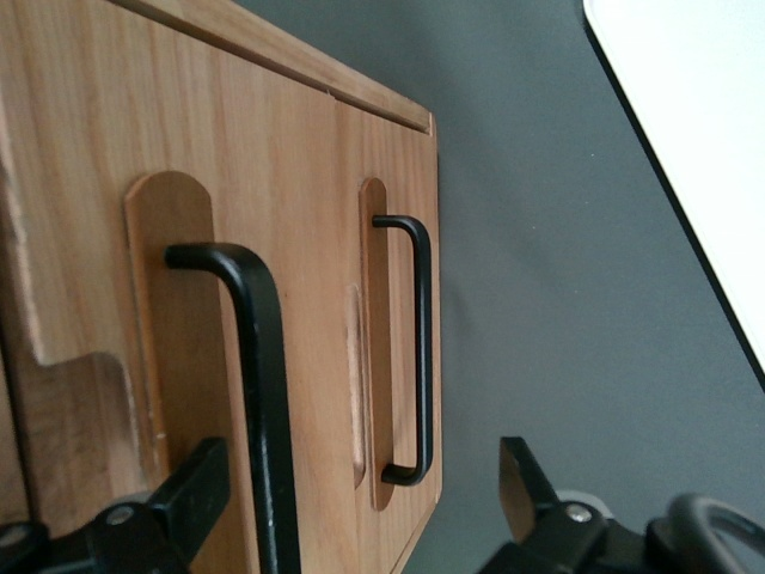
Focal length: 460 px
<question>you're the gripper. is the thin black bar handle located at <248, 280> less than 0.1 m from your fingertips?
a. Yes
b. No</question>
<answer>a. Yes</answer>
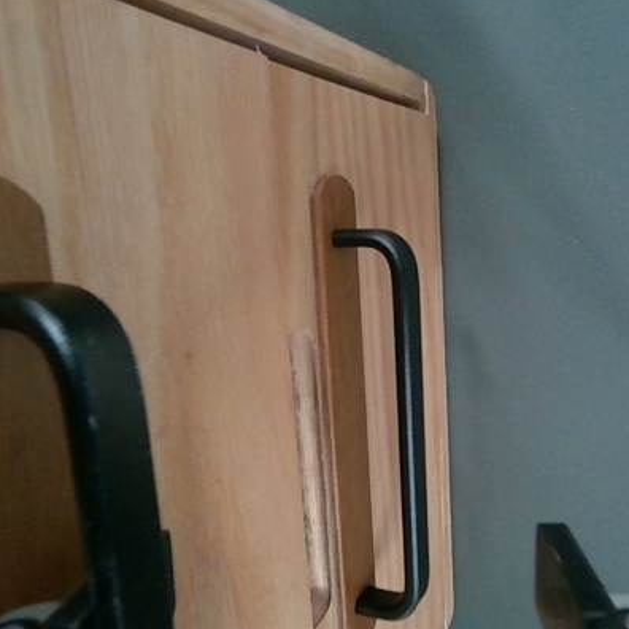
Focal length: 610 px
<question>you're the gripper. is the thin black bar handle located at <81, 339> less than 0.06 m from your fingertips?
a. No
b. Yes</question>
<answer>a. No</answer>
